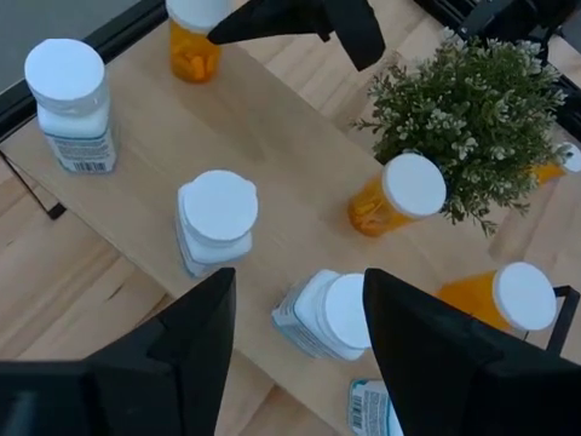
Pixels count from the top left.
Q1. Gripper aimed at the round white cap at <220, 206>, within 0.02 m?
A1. No.

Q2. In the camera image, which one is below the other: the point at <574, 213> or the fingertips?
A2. The fingertips appear below the point at <574, 213> in the camera image.

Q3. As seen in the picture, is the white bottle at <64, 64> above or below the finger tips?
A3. The white bottle at <64, 64> appears above the finger tips in the picture.

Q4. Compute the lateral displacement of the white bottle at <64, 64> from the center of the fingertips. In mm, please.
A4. The side-to-side move that centers the gripper on the white bottle at <64, 64> is 120 mm left.

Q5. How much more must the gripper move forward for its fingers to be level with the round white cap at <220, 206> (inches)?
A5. The fingertips would draw level with the round white cap at <220, 206> after a forward move of 3.9 in.

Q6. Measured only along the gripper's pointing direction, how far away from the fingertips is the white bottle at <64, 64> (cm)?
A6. To be level with the white bottle at <64, 64>, the gripper must still advance 12.6 cm.

